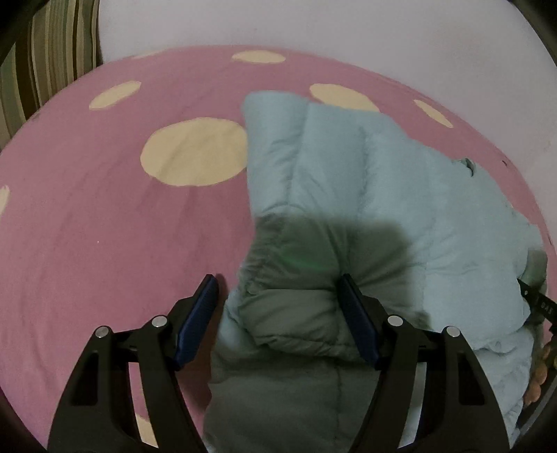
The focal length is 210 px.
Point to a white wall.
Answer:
(313, 31)

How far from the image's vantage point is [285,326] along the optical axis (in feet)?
0.274

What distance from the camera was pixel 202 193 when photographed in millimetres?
138

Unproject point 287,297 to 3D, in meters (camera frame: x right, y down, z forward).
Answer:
(0.004, 0.032, 0.092)

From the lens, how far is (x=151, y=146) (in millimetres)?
157

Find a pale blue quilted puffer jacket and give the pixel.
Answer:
[400,181]

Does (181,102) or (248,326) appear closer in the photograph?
(248,326)

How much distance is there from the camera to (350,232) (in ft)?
0.375

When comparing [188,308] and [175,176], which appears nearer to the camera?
[188,308]

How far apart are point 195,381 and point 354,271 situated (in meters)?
0.101

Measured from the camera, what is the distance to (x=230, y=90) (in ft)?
0.746

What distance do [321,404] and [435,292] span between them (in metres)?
0.097

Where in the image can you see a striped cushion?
(45, 59)

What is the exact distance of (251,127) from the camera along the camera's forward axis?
0.136 m

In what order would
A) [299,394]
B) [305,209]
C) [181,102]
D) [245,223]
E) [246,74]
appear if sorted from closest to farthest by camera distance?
[299,394], [305,209], [245,223], [181,102], [246,74]

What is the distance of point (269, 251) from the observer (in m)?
0.099

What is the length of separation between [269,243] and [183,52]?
1.777 feet

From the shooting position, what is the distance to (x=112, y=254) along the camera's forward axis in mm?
103

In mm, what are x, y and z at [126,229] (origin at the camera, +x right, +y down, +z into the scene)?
(-99, 3, 114)

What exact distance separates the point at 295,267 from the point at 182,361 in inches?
2.50
